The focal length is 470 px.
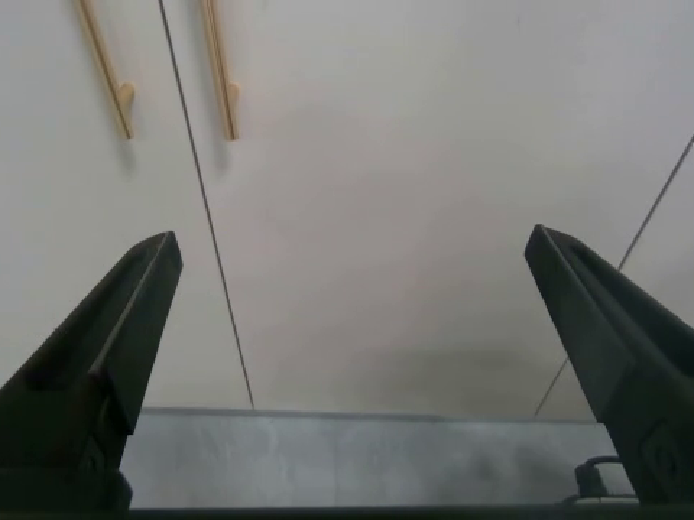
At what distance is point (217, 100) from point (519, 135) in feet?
0.766

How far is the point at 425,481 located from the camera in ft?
2.429

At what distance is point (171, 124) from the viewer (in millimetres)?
365

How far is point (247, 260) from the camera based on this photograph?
0.471 m

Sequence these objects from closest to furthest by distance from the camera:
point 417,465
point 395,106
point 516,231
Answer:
point 395,106, point 516,231, point 417,465

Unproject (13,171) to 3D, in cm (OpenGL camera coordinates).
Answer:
(-29.3, 7.8, -39.5)

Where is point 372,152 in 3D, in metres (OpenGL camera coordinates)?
(0.019, 0.087, -0.383)

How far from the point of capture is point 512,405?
2.159ft

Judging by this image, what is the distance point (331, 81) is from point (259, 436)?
0.639 meters

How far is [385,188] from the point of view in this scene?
0.408 m

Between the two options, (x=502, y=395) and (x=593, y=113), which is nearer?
(x=593, y=113)

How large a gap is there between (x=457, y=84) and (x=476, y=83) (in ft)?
0.044

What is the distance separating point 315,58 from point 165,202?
191mm

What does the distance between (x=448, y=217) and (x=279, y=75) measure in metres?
0.193

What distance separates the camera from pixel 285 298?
0.510m

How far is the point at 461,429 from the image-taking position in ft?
2.639

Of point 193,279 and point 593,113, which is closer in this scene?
point 593,113

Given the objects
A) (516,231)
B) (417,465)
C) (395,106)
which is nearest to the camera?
(395,106)

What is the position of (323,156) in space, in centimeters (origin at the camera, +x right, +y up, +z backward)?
(-2.0, 8.4, -38.6)

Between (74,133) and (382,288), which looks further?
(382,288)

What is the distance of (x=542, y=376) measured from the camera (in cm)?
61.0

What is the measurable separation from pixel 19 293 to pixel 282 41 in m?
0.423

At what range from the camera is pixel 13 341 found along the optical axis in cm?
57.5
